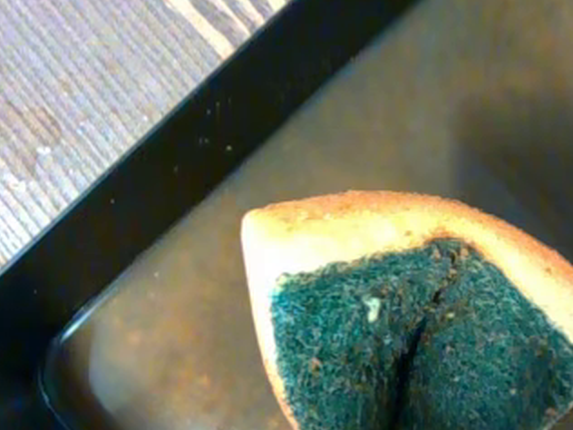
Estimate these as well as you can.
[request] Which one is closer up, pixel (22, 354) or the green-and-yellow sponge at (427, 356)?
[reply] The green-and-yellow sponge at (427, 356).
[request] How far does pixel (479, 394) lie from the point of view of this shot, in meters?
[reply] 0.071 m.
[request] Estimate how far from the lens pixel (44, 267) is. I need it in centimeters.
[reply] 17.2 cm.
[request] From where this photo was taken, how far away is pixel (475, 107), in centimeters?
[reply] 18.2 cm.
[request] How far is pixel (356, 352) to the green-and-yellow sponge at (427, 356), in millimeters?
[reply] 10 mm.
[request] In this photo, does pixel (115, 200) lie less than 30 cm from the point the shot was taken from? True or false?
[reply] True.
